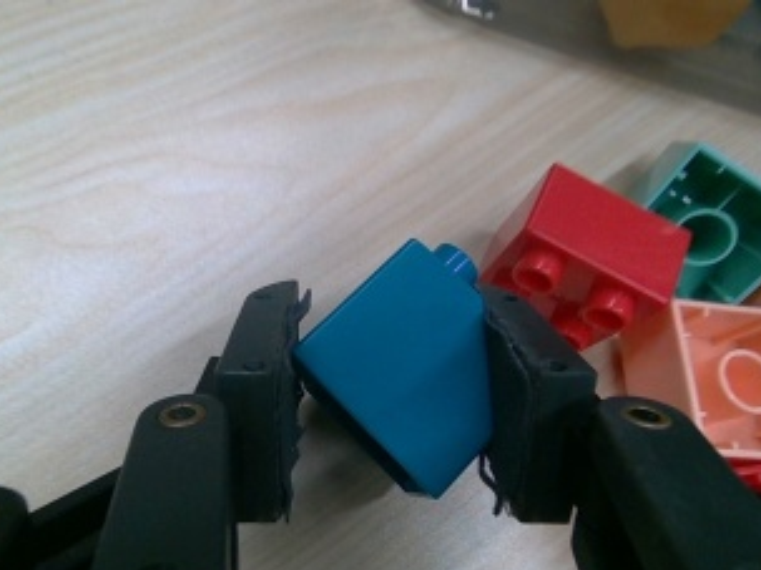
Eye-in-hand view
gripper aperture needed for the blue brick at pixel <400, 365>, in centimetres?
Around 3.1 centimetres.
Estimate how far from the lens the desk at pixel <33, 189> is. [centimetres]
Around 13.2 centimetres.
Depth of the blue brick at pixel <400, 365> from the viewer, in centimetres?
Around 8.8 centimetres.
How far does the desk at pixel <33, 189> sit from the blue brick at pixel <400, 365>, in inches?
Around 4.0 inches.
